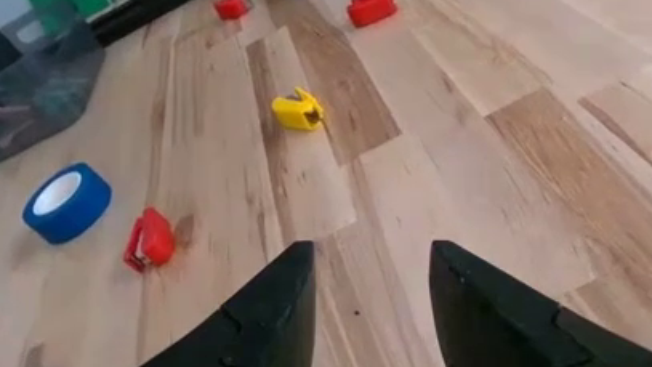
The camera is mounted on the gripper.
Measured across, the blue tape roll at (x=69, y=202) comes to six centimetres.
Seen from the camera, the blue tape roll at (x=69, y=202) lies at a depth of thirty-eight centimetres.
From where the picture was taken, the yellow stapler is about thirty-five centimetres away.
